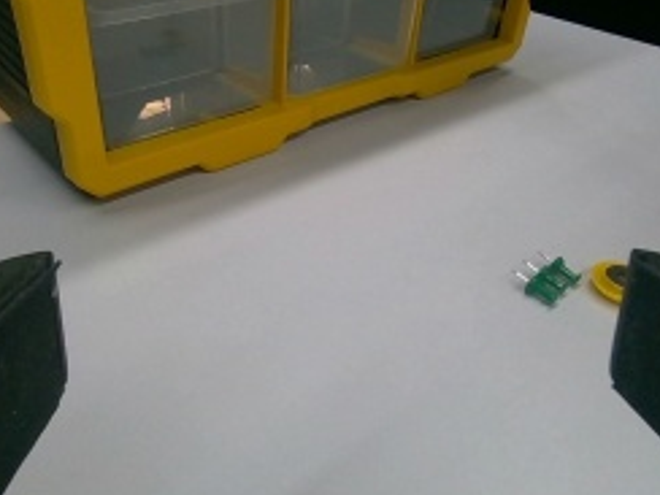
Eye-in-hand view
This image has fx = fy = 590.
the point at column 22, row 112 camera range = 306 mm
extra camera distance the point at column 542, row 242 compared to the point at column 561, row 315 = 45 mm
the point at column 177, row 358 or the yellow disc at pixel column 609, row 279 in front = the point at column 177, row 358
lens-to-point at column 39, row 131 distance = 297 mm
the point at column 14, row 366 depth estimate = 74 mm
the point at column 444, row 87 observed depth = 458 mm
